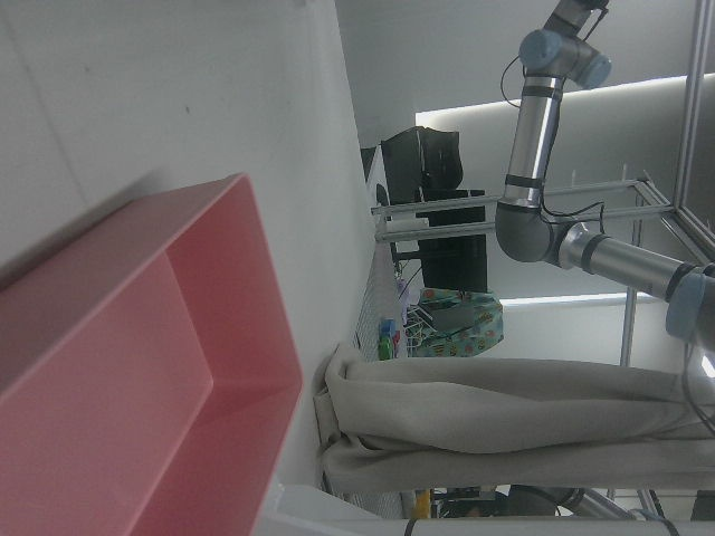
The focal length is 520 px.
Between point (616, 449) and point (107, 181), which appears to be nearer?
point (107, 181)

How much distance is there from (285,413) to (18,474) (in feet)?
0.74

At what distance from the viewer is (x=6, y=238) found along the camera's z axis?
10.87 inches

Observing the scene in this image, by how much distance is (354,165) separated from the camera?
129.6 centimetres

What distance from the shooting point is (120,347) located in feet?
1.25

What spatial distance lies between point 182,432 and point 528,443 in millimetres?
507

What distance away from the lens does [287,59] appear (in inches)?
32.96

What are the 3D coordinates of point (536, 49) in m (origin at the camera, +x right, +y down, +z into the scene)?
(0.318, -0.391, 0.922)

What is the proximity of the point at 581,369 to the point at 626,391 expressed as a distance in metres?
0.06

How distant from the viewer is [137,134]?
401 mm

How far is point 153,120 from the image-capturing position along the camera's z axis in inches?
16.72

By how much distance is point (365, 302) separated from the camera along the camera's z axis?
1.24m

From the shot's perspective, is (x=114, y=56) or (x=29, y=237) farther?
(x=114, y=56)

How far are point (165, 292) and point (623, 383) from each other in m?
0.63

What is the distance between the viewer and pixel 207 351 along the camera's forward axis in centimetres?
49.3

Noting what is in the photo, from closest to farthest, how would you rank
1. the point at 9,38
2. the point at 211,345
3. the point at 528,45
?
the point at 9,38 < the point at 211,345 < the point at 528,45

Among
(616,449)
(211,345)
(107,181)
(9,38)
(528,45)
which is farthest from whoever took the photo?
(528,45)

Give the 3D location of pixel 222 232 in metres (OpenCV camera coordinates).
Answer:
(-0.115, -0.029, 0.435)

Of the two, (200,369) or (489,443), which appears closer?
(200,369)

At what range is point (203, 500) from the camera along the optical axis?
0.40m

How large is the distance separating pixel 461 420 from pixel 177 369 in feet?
1.49

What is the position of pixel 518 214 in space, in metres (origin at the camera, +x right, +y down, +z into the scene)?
(0.313, -0.104, 1.012)

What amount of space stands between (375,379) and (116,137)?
0.58 m
